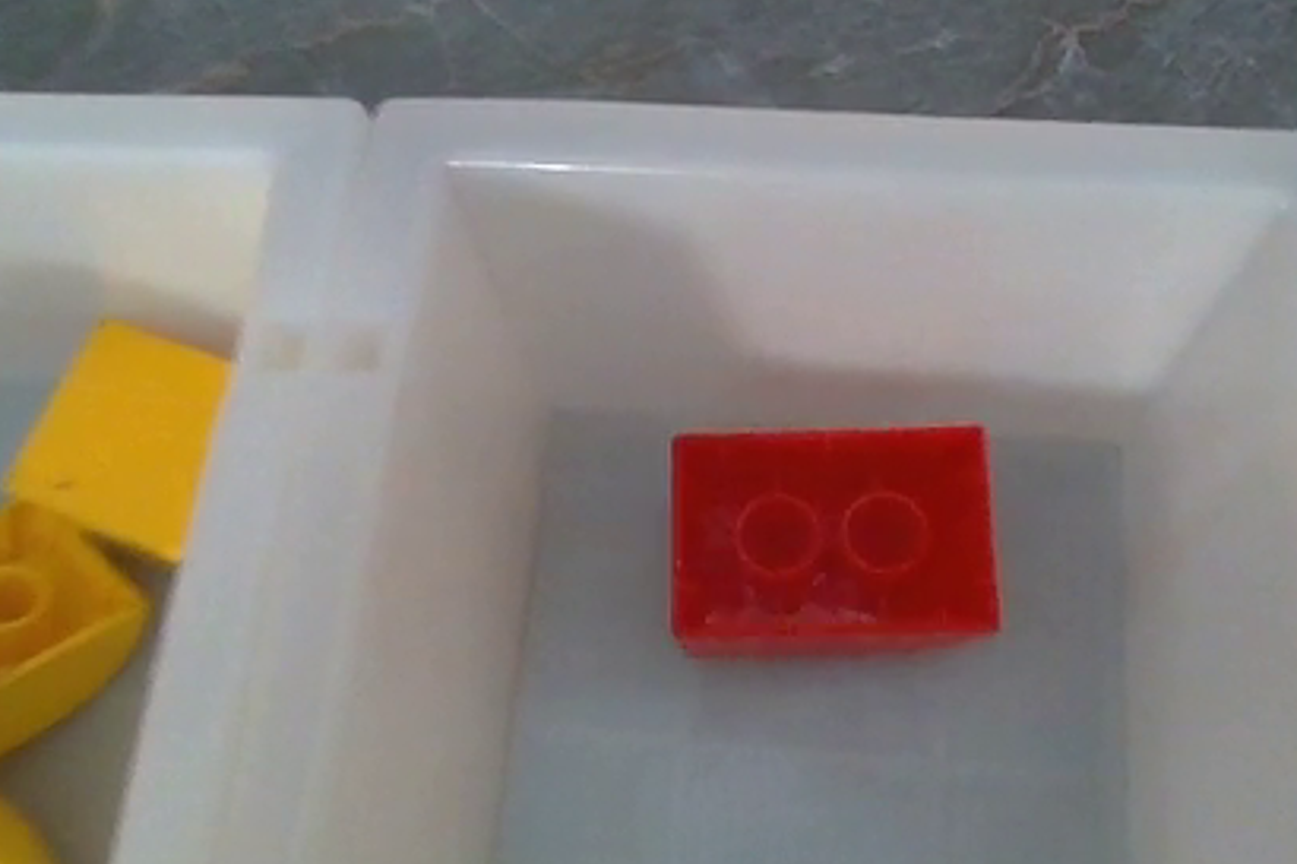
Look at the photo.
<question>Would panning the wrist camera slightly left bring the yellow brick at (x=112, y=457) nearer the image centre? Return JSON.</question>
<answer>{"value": "yes"}</answer>
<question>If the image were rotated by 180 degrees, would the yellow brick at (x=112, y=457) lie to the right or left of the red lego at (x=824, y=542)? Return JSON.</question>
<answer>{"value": "right"}</answer>
